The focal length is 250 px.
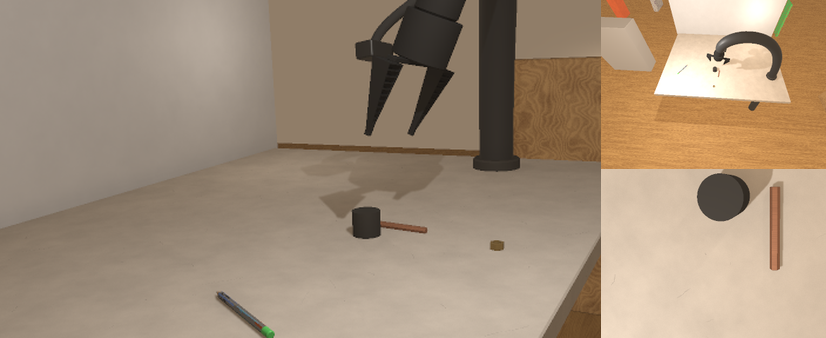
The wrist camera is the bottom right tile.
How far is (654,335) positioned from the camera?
0.298 meters

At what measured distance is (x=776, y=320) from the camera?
0.253 meters

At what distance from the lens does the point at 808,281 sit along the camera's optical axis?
9.19 inches

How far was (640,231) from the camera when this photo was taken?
27.0 centimetres

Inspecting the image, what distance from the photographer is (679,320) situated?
28.4 cm

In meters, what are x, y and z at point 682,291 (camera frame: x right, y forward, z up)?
(-0.031, 0.274, -0.038)

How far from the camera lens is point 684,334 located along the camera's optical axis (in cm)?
28.7

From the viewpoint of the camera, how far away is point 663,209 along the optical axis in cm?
25.6

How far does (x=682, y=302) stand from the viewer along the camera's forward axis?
278 millimetres

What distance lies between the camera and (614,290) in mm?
298
